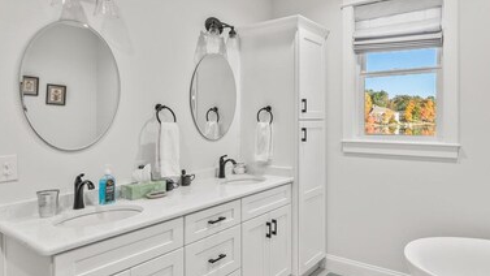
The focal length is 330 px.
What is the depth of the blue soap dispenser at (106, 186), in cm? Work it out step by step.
Opposite edges: (105, 168), (107, 204)
Physical size ≈ 20.2 cm
Apparent size = √((107 - 105)² + (204 - 168)²) = 36 px
Depth = focal length · physical size / apparent size = 330 · 20.2 / 36 = 185.2 cm
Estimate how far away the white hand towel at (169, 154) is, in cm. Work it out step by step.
Opposite edges: (168, 121), (170, 178)
Physical size ≈ 36.9 cm
Apparent size = √((170 - 168)² + (178 - 121)²) = 57 px
Depth = focal length · physical size / apparent size = 330 · 36.9 / 57 = 213.6 cm
